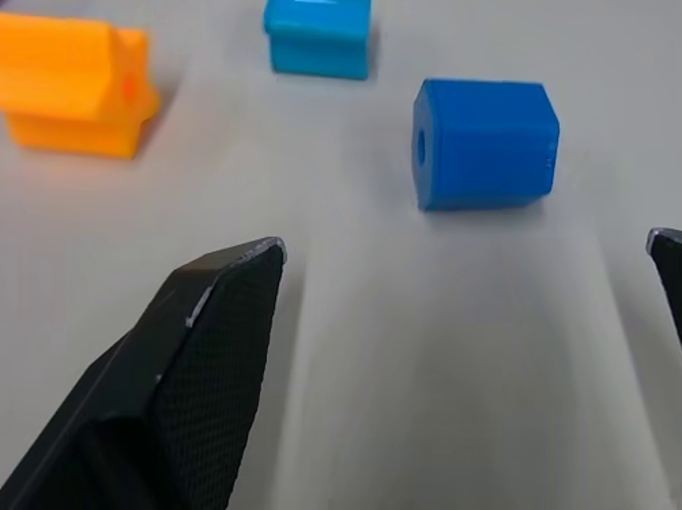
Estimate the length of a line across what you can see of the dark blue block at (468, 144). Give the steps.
Actual size: about 3.8 cm
Edge pixels: (411, 144), (557, 144)
Apparent size = 557 - 411 = 146 px
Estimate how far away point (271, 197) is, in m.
0.14
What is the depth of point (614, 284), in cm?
13.4
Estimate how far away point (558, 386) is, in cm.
11.4
